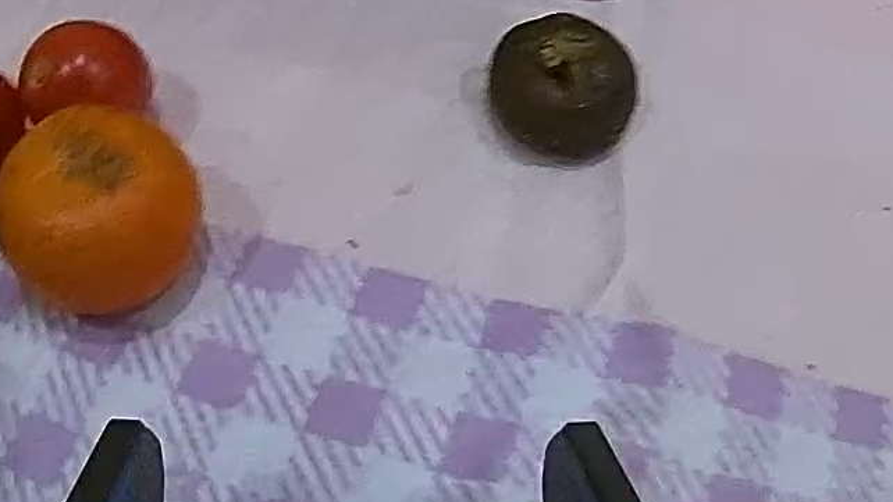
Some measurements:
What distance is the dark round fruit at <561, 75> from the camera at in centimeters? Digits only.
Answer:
17.7
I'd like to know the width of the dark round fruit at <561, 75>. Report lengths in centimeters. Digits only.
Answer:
3.3
